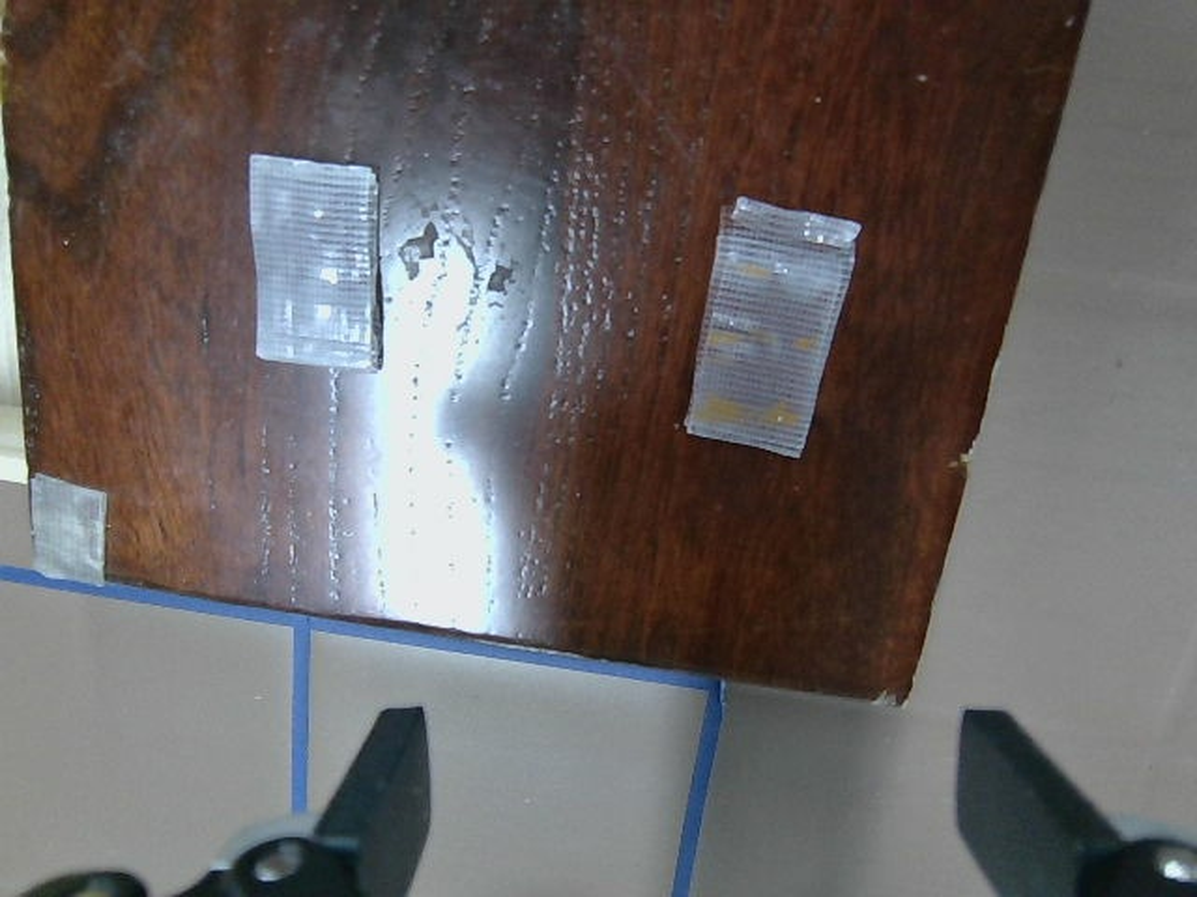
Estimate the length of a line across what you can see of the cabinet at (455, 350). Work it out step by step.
True size ≈ 25.5 cm
Endpoints: (21, 350), (997, 350)
Apparent size = 997 − 21 = 976 px
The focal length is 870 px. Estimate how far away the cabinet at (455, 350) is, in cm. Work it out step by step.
Distance = focal length × true size ÷ apparent size = 870 × 25.5 ÷ 976 = 22.7 cm
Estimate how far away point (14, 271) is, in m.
0.23
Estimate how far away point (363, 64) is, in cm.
20.5
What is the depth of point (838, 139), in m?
0.20
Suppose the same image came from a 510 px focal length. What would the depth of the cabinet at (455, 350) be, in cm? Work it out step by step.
Distance = focal length × true size ÷ apparent size = 510 × 25.5 ÷ 976 = 13.3 cm
